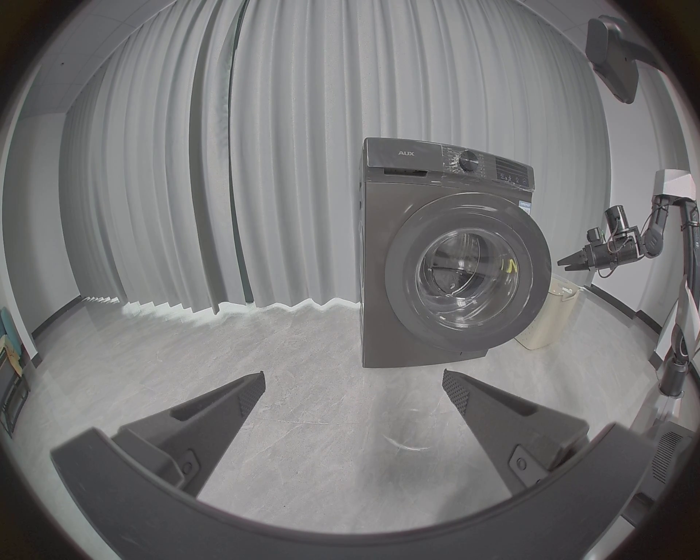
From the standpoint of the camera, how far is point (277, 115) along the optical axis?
76.8 centimetres

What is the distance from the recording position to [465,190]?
0.464 meters

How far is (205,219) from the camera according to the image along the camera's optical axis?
0.915 m

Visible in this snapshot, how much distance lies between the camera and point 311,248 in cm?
109.4

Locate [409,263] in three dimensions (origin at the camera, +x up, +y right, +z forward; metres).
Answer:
(0.048, 0.175, 0.533)

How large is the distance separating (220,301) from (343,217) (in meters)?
0.989

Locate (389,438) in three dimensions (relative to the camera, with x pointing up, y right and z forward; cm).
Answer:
(-51.4, 13.2, 49.0)

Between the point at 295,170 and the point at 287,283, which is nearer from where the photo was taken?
the point at 295,170

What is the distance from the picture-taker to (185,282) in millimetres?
950

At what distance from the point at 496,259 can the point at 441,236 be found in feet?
0.830

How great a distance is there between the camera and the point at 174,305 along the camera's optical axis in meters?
1.080

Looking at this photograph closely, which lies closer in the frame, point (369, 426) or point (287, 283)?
point (369, 426)

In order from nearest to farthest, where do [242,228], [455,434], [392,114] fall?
[455,434], [392,114], [242,228]

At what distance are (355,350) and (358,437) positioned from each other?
0.415 metres

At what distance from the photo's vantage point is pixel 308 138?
82.7 cm

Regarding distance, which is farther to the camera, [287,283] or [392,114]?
[287,283]

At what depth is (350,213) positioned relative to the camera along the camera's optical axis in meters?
1.003

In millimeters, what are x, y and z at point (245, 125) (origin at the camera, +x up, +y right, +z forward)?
(852, -574, 777)

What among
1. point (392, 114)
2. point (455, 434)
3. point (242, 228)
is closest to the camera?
point (455, 434)

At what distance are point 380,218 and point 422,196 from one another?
0.445 ft

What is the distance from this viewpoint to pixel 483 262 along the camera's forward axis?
58.9 centimetres

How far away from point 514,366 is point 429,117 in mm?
1353

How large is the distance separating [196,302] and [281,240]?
0.714 meters
